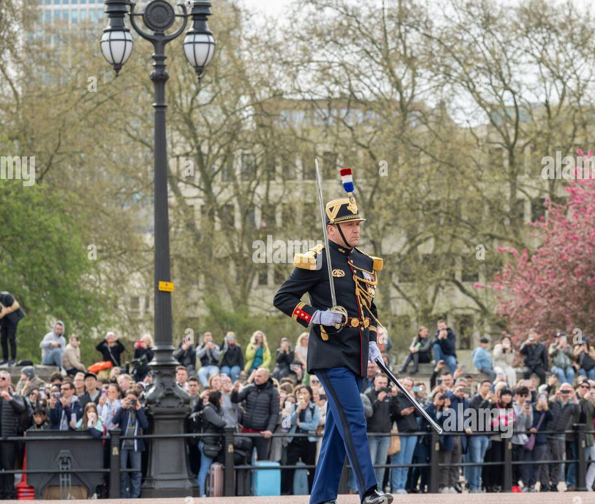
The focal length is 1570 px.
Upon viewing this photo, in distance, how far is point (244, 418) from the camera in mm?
20644

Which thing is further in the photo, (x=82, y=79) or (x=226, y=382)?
(x=82, y=79)

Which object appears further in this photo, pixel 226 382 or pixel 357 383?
pixel 226 382

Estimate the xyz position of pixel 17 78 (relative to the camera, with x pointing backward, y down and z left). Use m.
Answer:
(-47.06, -5.21, 8.42)

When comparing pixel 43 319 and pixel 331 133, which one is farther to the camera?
pixel 331 133

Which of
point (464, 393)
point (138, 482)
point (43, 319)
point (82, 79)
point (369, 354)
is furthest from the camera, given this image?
point (82, 79)

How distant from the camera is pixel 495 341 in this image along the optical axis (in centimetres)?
5768

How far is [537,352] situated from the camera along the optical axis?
102 feet

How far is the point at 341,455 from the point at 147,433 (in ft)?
30.5

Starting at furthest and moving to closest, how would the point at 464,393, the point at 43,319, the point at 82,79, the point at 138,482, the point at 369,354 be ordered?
the point at 82,79, the point at 43,319, the point at 464,393, the point at 138,482, the point at 369,354

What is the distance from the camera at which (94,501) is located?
14.9 metres

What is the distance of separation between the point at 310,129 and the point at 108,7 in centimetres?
3235

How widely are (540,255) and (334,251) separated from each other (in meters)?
34.9

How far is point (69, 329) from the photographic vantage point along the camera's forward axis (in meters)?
41.3

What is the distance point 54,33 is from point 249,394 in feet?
103

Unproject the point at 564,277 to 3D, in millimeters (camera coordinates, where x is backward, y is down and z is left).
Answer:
(-43732, 714, -7446)

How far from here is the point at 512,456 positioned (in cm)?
2159

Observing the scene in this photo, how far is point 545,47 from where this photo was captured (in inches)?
1974

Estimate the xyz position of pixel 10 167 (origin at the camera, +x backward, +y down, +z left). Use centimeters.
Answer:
(-4197, -228, 769)

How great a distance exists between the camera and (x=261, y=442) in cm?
2041

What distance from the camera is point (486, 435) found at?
20.9 m

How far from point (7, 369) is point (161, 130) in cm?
1021

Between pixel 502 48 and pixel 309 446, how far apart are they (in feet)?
104
